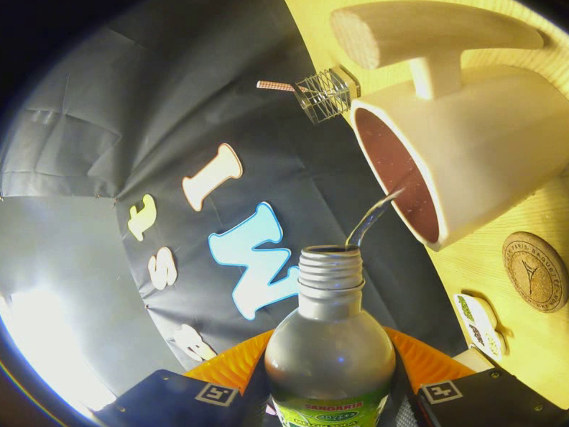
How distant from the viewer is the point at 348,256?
0.094 metres

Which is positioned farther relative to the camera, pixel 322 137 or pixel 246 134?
pixel 246 134

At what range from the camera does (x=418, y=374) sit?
6.4 cm

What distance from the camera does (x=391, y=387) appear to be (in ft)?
0.252

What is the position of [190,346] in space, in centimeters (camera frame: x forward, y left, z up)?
(86.3, 47.9, -67.2)

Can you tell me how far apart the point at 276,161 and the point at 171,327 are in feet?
3.190

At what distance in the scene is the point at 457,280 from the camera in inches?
12.33

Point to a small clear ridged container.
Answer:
(327, 95)

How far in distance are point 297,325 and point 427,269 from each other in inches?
22.45

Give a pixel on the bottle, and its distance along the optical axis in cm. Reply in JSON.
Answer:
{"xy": [330, 361], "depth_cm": 7.7}

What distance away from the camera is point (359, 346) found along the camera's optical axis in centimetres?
8.2

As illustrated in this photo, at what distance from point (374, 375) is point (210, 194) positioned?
2.764ft

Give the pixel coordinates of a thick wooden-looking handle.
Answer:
[431,34]

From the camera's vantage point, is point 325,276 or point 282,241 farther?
point 282,241

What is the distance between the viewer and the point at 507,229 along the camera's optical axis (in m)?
0.124

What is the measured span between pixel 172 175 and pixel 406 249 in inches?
38.32

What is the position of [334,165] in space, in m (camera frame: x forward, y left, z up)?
(0.646, -0.136, 0.157)

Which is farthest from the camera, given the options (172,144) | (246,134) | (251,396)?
(172,144)

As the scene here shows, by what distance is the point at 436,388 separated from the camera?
0.153 feet

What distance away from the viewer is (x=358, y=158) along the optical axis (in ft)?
2.030

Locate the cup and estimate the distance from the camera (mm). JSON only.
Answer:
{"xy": [475, 159], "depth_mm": 46}
